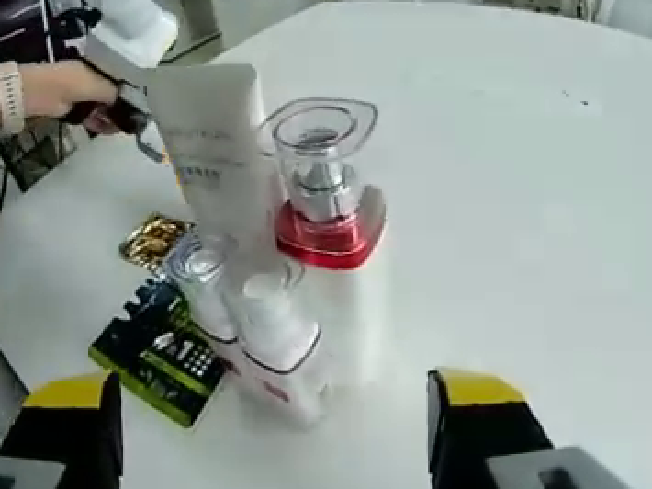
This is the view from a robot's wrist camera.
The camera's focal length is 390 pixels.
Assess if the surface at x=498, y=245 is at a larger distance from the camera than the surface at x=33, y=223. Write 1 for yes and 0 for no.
0

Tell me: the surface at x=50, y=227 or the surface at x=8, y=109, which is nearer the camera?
The surface at x=8, y=109

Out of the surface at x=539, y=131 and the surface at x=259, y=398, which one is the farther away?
The surface at x=539, y=131

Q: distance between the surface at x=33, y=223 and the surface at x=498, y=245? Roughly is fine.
0.51 m

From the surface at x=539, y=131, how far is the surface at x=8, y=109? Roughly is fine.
0.52 m

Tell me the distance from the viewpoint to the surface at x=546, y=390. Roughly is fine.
0.19 m

